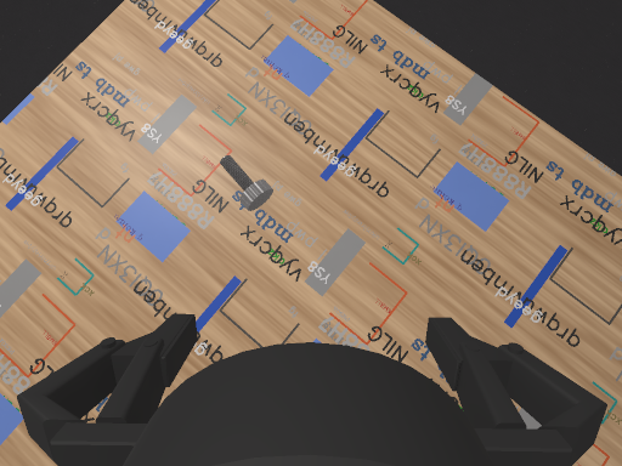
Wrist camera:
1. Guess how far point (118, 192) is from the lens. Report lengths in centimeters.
28.4 centimeters
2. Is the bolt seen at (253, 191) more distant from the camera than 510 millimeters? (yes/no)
no
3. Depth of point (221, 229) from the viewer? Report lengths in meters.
0.278 meters
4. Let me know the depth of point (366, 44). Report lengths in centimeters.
30.2 centimeters
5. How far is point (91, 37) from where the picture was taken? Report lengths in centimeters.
30.6 centimeters
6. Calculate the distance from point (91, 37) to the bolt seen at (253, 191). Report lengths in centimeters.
24.2 centimeters
